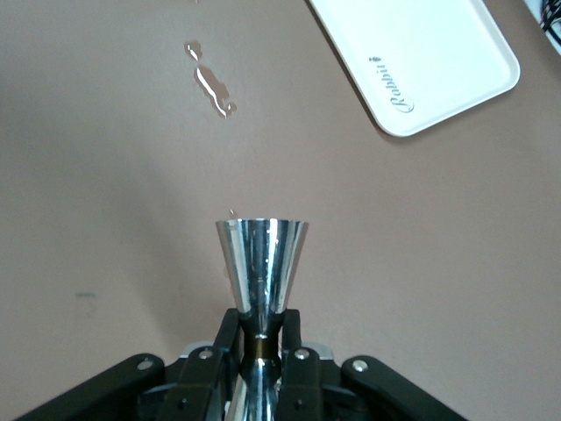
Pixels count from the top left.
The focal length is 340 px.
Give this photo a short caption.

A black gripper holds a shiny jigger near a few drops of liquid and a white tray-like object.

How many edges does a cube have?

12 edges

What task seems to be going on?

A gripper is holding a metal jigger above a surface with a small spill, perhaps to measure or pour a liquid.

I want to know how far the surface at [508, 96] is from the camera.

I'd say 45.2 cm.

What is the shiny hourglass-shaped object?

It is a metal jigger, used for measuring drinks.

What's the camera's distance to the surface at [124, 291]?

Estimated at 36.0 cm.

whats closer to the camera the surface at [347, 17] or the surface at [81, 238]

Pretty sure it's the surface at [81, 238].

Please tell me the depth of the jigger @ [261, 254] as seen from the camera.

Around 13.8 cm.

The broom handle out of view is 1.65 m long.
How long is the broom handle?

The broom handle is 1.65 m long.

